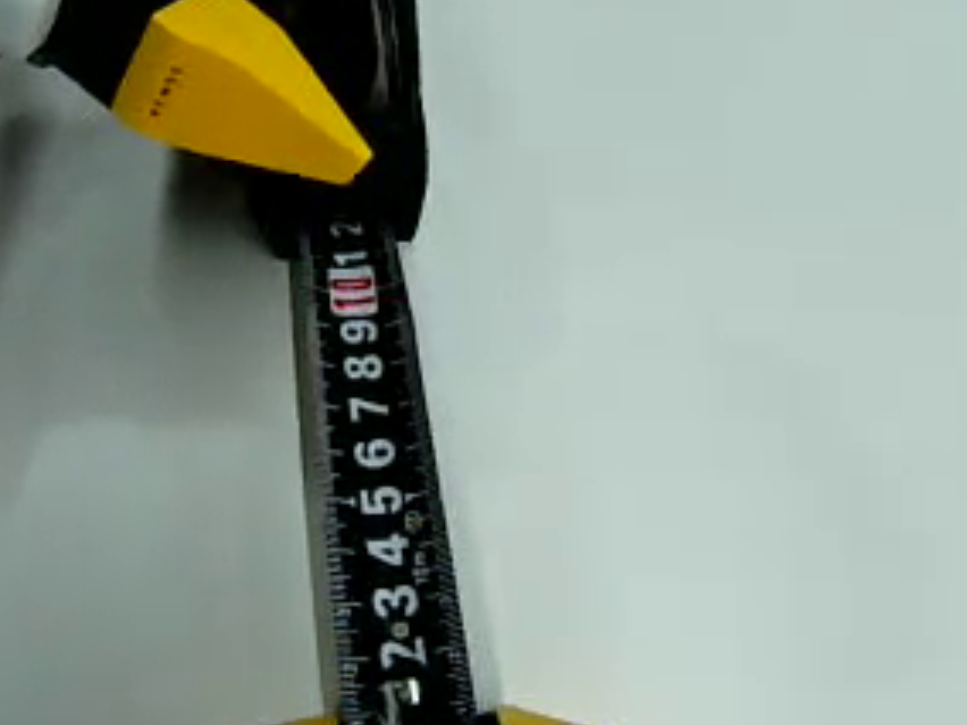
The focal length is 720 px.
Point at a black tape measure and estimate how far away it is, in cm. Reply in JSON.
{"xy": [403, 692], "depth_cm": 11.2}
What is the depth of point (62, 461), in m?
0.156
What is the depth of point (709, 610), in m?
0.135
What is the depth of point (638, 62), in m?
0.212
